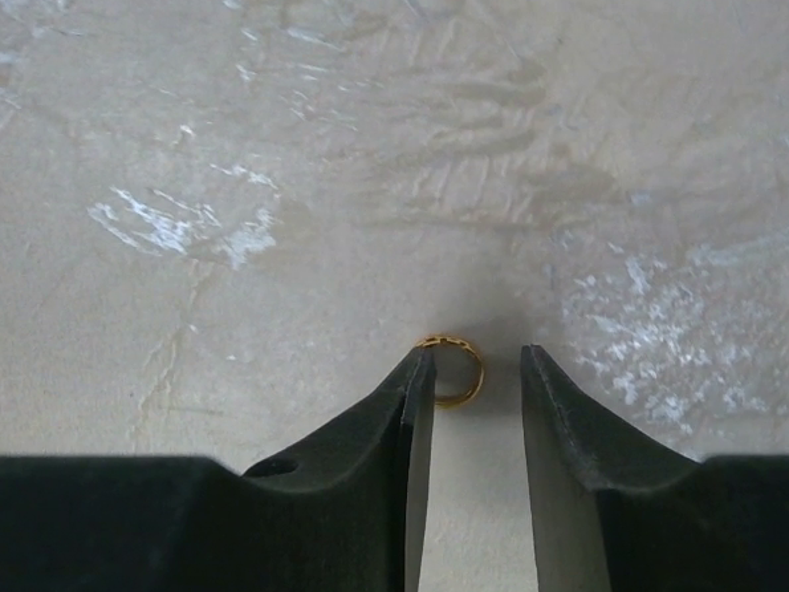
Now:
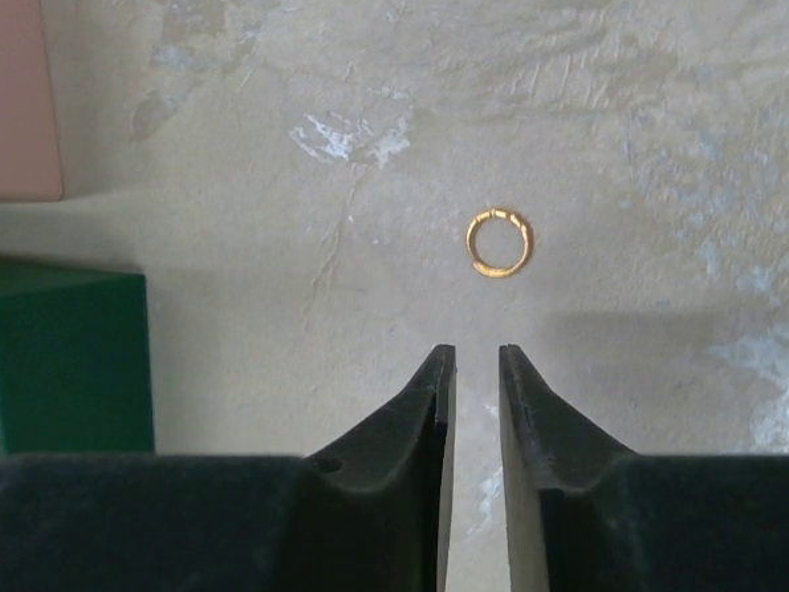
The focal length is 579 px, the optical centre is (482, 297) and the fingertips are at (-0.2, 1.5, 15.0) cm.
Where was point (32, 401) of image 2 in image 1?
out of view
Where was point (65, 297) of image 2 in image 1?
out of view
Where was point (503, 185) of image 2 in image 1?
[402, 301]
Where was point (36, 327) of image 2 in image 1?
out of view
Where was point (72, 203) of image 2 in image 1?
out of view
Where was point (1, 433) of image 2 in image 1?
out of view
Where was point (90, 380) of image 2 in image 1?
out of view
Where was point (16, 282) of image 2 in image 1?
out of view
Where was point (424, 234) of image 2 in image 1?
[299, 351]
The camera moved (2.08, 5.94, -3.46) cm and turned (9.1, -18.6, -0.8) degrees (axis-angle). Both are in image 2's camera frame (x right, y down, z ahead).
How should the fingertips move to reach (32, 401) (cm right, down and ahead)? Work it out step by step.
Same point in image 1: out of view, so can't triangulate
Estimated depth ≈ 19.4 cm
Right of the camera ≈ -15.4 cm
Down from the camera ≈ 3.5 cm
Offset = (right, down, depth) - fingertips = (-15.4, 3.5, 19.4) - (-0.2, 1.5, 15.0) = (-15.2, 2.0, 4.4) cm
Between the fingers? no
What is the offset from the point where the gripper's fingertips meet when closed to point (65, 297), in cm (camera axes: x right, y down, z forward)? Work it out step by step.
Same point in image 1: out of view, so can't triangulate
Estimated depth ≈ 20.2 cm
Right of the camera ≈ -14.8 cm
Down from the camera ≈ 0.0 cm
Offset = (right, down, depth) - fingertips = (-14.8, 0.0, 20.2) - (-0.2, 1.5, 15.0) = (-14.6, -1.5, 5.2) cm
Between the fingers? no
